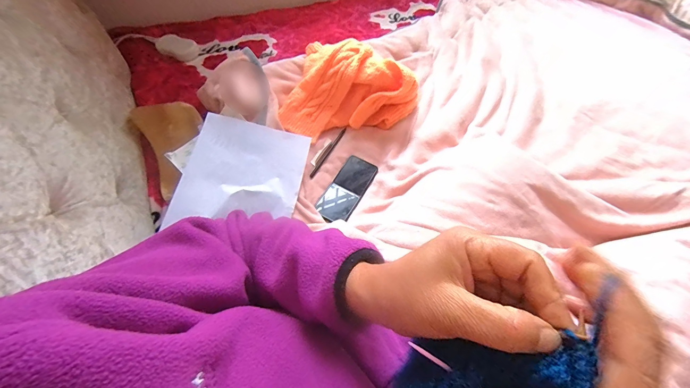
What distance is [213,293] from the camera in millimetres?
235

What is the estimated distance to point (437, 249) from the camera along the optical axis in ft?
0.598

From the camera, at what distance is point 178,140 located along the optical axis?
64.5 cm

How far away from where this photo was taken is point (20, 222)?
30.5 cm

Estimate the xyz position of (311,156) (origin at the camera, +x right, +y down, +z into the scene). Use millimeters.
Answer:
(-74, -82, 661)

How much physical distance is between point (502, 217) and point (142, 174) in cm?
67.2

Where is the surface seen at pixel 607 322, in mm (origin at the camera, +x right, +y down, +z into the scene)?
(122, 60, 141)

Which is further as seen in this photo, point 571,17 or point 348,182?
point 571,17

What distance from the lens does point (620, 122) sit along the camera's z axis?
2.460 ft

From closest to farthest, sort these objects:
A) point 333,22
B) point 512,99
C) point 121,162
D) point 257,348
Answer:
point 257,348, point 121,162, point 512,99, point 333,22

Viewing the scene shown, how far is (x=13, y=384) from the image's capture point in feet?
0.366

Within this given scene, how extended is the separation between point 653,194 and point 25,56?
3.601 feet

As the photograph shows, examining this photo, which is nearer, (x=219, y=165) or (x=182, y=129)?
(x=219, y=165)

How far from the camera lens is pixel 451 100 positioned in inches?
29.59

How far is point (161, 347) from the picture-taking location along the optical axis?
0.474 feet

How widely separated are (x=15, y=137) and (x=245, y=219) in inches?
11.24

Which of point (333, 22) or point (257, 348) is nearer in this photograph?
point (257, 348)

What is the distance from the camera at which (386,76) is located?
62.1 cm

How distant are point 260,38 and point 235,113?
35.4cm

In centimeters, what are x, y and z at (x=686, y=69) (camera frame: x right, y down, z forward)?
(97.2, -35.5, 85.8)

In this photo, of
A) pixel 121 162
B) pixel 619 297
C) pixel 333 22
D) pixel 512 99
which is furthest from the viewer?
pixel 333 22

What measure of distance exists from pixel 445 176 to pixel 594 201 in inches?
12.43

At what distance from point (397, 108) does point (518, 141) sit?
28.3 centimetres
